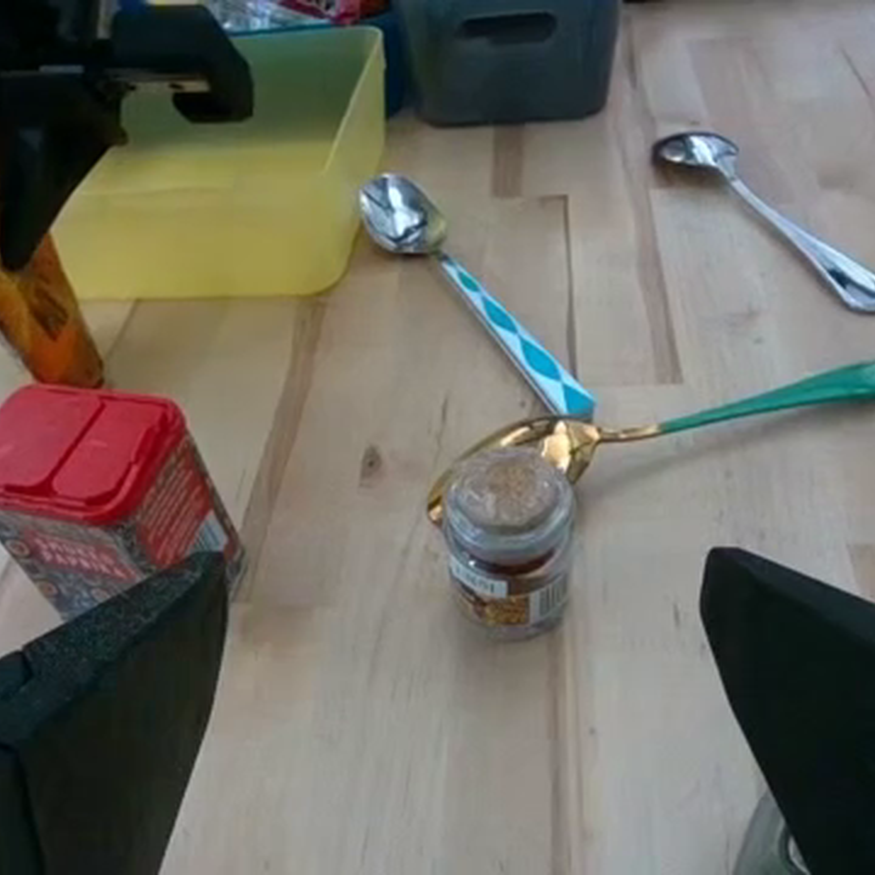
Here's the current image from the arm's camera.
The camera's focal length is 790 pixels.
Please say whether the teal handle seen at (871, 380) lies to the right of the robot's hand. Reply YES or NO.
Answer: YES.
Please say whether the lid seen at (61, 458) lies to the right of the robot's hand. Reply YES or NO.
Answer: NO.
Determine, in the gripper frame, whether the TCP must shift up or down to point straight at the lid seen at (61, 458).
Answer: Down.
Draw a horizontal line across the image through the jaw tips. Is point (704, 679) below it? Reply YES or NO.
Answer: YES.
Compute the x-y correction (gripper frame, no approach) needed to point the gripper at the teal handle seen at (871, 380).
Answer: Right 17.3 cm, down 2.4 cm.
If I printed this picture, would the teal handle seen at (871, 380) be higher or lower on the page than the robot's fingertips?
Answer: Higher.
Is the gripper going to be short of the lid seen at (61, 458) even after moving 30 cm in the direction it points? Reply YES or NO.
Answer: NO.
